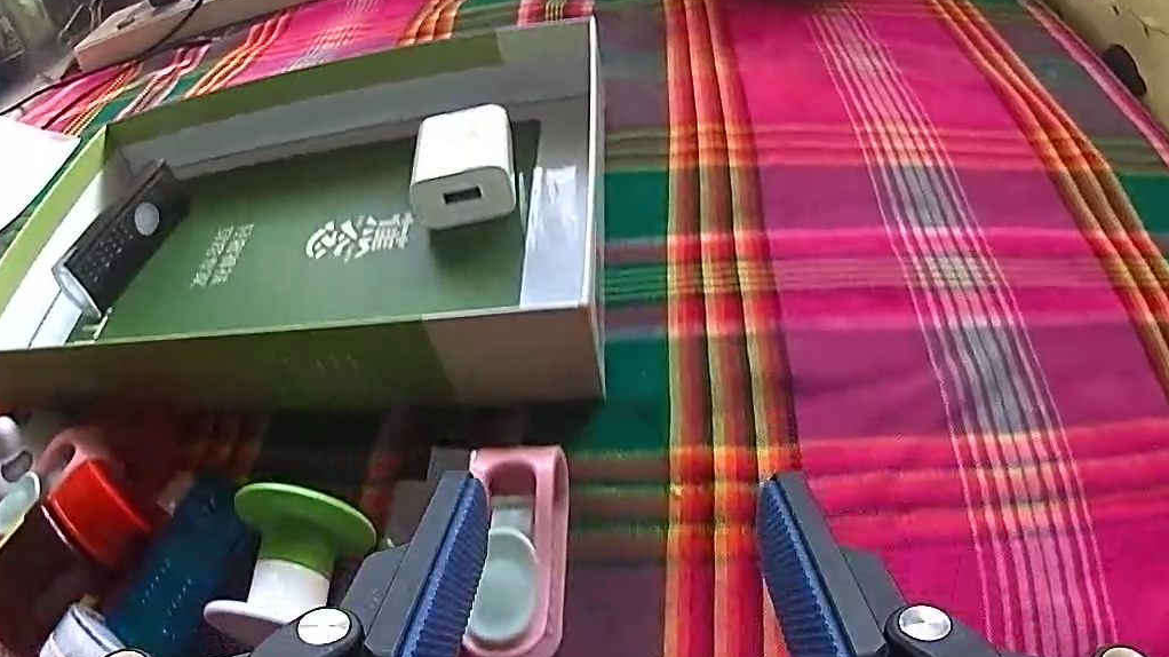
width (the white charger) - 0.03 m
lens-to-green box at 458,337 distance - 0.16 m
the white charger at 463,182 / the green box at 458,337 distance - 0.08 m
